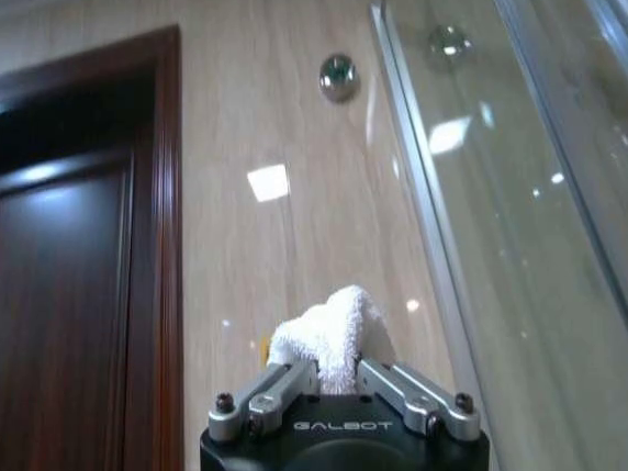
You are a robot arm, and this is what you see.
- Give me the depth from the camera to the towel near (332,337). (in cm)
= 18.0
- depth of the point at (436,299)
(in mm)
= 648
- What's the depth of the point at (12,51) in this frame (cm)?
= 100.4
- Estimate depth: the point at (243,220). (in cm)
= 75.9
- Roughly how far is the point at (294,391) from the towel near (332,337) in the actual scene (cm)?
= 4.0
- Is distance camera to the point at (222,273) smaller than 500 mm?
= no
